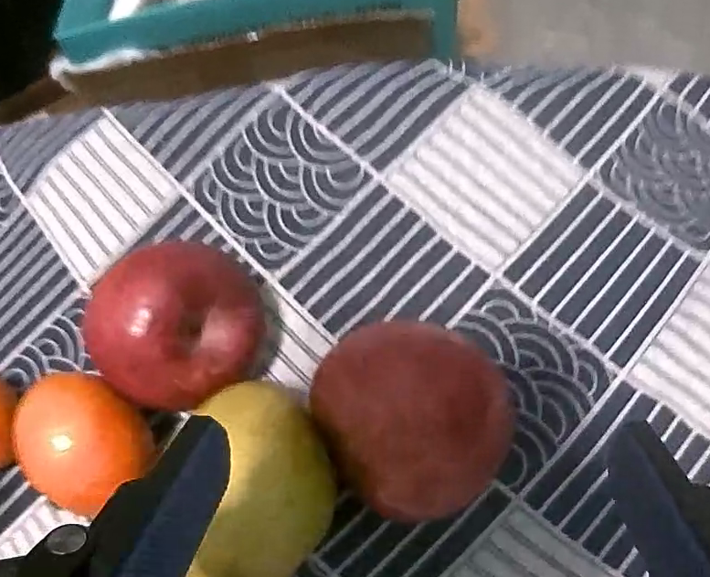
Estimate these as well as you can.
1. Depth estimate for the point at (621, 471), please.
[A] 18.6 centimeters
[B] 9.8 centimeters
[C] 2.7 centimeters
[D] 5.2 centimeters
B
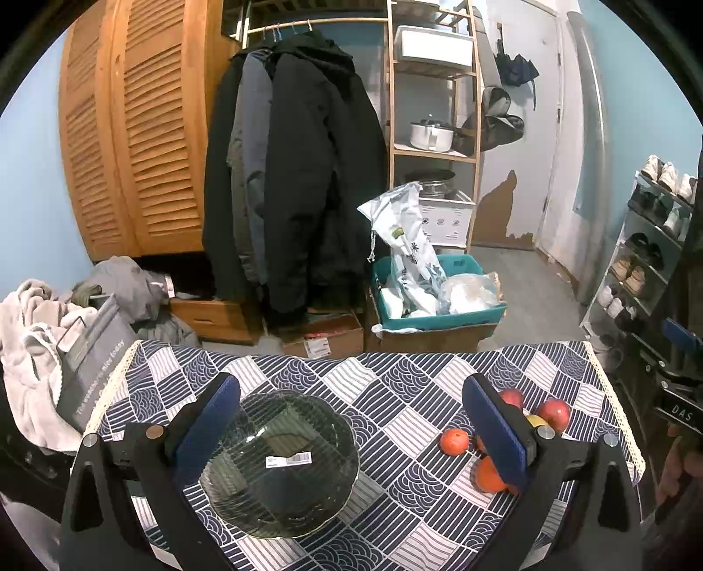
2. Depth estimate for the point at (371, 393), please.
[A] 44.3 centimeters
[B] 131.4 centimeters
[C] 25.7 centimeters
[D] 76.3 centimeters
A
